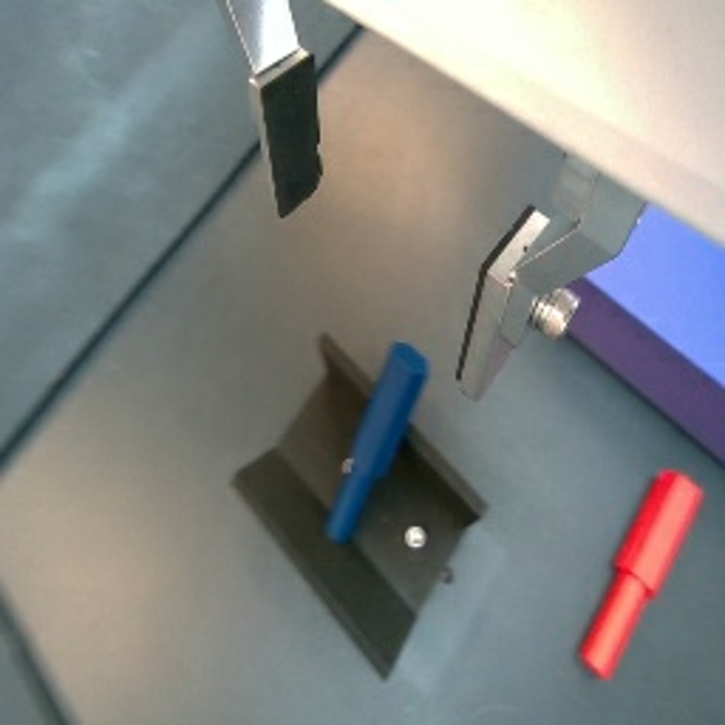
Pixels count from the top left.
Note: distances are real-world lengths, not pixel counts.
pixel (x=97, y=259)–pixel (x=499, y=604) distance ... 32.4 cm
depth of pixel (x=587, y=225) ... 8.4 cm
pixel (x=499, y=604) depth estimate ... 26.4 cm
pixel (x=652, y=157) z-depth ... 5.4 cm
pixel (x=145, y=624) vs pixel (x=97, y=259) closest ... Pixel (x=145, y=624)
